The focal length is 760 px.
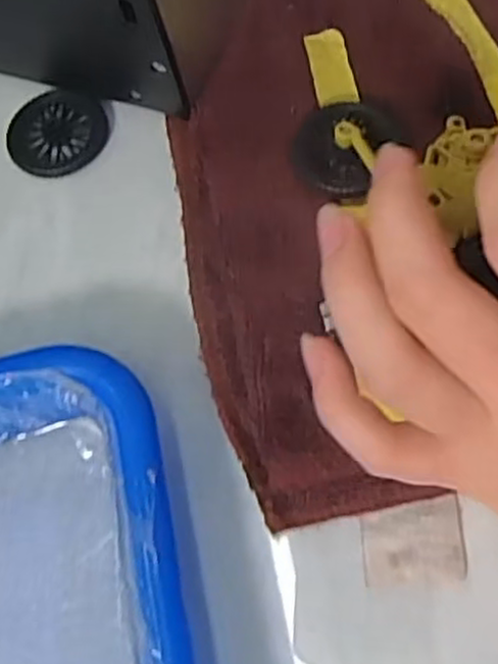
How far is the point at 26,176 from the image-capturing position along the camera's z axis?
0.940 ft

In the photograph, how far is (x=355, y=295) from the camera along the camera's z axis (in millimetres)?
175

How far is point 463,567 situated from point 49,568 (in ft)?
0.393

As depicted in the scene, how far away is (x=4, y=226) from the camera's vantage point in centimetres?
28.2

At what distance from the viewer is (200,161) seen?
27.0cm

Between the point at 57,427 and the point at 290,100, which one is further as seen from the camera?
the point at 290,100

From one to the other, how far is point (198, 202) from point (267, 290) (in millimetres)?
45

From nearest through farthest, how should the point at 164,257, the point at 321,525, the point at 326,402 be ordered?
the point at 326,402, the point at 321,525, the point at 164,257

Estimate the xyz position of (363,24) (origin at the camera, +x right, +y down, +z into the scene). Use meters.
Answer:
(0.045, -0.120, 0.282)

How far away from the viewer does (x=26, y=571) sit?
0.772ft

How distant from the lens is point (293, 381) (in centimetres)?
24.1

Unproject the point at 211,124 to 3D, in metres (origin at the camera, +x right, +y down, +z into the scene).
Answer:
(-0.014, -0.077, 0.273)

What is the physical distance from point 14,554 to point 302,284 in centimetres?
11.9

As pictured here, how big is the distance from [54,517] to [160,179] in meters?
0.122

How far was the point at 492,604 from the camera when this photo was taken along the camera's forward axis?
226mm

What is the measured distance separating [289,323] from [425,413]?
8.3 centimetres

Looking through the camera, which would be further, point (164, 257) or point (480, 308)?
point (164, 257)

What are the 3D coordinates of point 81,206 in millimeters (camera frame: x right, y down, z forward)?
(-63, -48, 283)

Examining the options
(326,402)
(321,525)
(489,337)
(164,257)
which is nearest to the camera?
(489,337)

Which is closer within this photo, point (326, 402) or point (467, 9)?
point (326, 402)

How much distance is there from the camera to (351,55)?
11.05 inches

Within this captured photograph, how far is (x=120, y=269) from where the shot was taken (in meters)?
0.273

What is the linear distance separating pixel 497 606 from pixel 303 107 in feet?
0.575
